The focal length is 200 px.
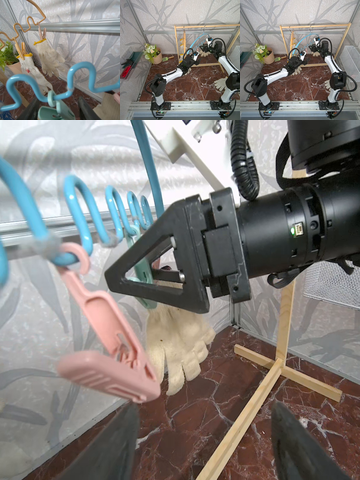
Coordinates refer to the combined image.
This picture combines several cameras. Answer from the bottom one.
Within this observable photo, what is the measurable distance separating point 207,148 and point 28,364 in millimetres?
445

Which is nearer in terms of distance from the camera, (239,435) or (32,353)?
(239,435)

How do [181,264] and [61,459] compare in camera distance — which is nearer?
[181,264]

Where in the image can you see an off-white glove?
[178,338]

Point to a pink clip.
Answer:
[109, 344]

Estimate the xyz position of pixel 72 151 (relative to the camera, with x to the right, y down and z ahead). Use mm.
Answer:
(-178, -233, 361)

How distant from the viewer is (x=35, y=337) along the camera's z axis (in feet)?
1.31

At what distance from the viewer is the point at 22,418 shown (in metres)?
0.42

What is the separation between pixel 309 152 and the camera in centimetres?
12.1

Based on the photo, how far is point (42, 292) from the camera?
38.7 centimetres

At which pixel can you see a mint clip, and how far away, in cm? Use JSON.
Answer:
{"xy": [142, 270], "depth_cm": 17.2}

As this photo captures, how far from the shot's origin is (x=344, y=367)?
0.52m

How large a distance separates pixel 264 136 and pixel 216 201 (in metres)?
0.55

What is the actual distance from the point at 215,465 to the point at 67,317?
1.193 ft

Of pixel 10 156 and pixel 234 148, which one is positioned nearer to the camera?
pixel 234 148

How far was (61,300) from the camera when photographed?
40.9 cm

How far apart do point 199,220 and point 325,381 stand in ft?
1.77

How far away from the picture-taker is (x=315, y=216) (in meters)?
0.12

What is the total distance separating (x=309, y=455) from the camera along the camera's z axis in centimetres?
5.8

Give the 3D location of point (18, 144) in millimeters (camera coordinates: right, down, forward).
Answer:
(-231, -211, 322)
